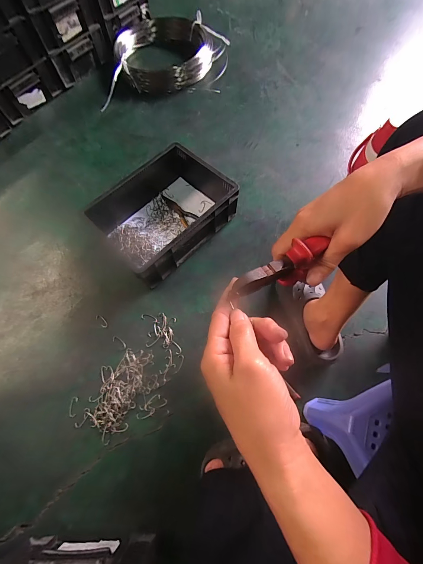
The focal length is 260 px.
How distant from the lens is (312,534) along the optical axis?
0.484 feet

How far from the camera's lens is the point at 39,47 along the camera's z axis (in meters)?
0.87

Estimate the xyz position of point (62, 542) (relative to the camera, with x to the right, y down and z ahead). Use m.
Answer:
(-0.272, 0.476, 0.472)

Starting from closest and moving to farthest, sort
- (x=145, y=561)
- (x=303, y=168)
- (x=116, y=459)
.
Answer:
(x=145, y=561), (x=116, y=459), (x=303, y=168)

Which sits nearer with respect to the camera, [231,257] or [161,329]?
[161,329]

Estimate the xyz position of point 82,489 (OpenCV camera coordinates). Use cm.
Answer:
(-25.6, 41.1, 51.2)

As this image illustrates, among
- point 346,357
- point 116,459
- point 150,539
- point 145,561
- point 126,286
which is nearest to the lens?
point 145,561

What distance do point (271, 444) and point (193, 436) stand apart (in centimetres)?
44.4

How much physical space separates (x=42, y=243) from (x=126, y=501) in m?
0.67

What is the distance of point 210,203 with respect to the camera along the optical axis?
0.77 metres

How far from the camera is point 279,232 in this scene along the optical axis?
72.0 cm

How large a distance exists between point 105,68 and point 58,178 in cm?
60.7

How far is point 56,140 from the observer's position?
35.40 inches

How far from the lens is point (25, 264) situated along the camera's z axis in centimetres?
72.1

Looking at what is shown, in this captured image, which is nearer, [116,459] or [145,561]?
[145,561]

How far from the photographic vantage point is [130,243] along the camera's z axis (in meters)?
0.70

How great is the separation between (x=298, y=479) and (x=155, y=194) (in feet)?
2.55

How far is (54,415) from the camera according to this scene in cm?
56.7

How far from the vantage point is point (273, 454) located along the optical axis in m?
0.15

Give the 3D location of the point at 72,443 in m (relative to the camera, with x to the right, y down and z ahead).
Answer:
(-0.295, 0.342, 0.548)

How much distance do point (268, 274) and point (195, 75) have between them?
107.1 centimetres

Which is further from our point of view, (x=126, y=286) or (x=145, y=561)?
(x=126, y=286)

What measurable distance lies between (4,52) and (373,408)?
4.419 feet
